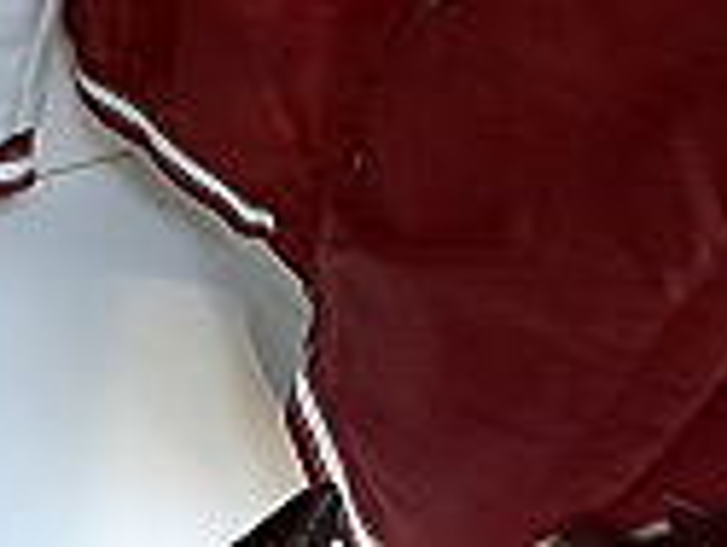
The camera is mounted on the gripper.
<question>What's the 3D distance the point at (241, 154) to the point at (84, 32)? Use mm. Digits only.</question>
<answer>144</answer>
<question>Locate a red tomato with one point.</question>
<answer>not visible</answer>
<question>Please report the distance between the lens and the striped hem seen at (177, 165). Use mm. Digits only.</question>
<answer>395</answer>
